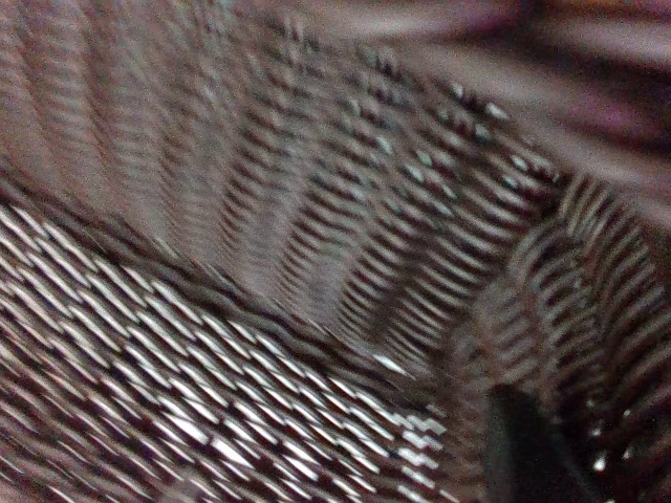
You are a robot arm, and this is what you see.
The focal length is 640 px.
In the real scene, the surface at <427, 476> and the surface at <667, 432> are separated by 112 mm, point to point.
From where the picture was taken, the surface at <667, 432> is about 101 mm away.
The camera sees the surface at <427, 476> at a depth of 203 mm.
